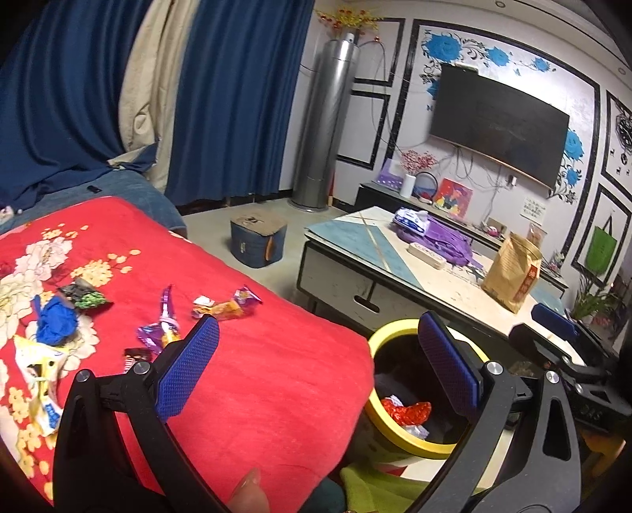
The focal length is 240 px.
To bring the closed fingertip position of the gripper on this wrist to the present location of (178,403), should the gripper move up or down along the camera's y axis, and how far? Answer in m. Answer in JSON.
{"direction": "down", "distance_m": 0.019}

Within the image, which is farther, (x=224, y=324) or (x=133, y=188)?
(x=133, y=188)

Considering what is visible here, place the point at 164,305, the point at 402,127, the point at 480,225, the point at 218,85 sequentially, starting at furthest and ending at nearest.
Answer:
1. the point at 402,127
2. the point at 480,225
3. the point at 218,85
4. the point at 164,305

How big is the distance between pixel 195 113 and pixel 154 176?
21.21 inches

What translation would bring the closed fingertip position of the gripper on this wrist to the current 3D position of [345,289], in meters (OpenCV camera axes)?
(0.106, 0.105, 0.747)

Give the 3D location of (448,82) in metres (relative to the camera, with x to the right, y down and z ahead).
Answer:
(1.148, -1.462, 1.487)

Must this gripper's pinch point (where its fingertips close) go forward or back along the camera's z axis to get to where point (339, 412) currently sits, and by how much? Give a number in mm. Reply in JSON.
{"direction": "forward", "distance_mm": 60}

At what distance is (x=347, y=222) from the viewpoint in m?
1.066

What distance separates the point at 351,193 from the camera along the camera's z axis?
8.255 ft

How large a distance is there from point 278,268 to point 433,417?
1.159m

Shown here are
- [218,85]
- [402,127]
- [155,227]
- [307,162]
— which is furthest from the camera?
[307,162]

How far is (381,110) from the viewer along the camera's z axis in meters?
2.036

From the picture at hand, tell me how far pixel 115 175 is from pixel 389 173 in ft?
7.127

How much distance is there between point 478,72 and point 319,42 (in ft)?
5.209

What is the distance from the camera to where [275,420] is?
0.164 metres

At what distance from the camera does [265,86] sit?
1713 mm

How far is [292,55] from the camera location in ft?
5.361

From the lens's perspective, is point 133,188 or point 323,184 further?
point 323,184

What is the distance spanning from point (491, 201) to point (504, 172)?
0.292 m

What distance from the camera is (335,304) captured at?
0.929 metres

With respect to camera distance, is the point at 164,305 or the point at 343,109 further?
the point at 343,109

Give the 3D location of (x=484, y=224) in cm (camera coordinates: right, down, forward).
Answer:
(142.6, -22.8, 169.1)

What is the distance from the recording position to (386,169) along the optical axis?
216.2cm

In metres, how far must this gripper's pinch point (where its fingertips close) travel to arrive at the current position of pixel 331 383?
0.126

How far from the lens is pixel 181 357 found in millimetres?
73

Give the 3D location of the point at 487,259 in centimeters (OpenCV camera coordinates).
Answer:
(89.5, 4.3, 104.5)

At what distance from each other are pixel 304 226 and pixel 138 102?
1621mm
